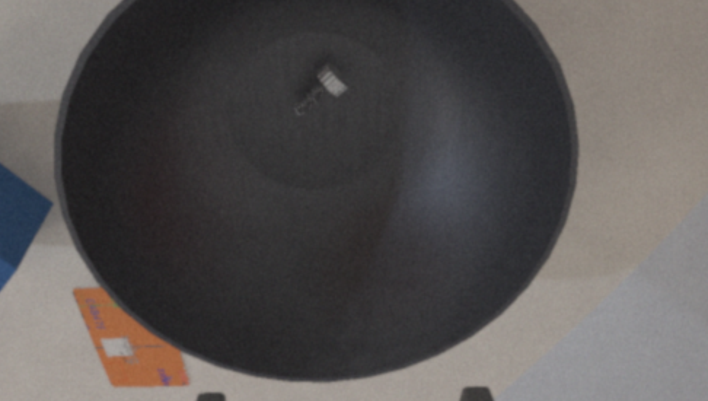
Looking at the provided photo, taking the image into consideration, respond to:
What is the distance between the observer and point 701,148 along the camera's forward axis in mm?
319

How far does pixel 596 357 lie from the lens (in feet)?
4.66

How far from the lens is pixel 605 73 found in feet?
0.96

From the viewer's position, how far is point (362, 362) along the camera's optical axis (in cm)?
28.5

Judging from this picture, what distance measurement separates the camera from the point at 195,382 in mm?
387

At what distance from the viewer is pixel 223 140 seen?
292mm

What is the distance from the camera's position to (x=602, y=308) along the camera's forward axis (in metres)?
1.33

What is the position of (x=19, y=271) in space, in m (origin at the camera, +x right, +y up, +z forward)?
(-0.192, -0.042, 0.332)

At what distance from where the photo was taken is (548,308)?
1.221ft

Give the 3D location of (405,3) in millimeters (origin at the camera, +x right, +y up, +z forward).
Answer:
(21, 78, 247)

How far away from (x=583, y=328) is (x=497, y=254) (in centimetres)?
120.7

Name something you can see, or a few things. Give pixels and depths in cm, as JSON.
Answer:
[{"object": "card", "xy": [127, 344], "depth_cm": 36.5}, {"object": "bolt", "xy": [319, 91], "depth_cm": 27.3}, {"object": "bowl", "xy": [332, 188], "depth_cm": 31.1}]
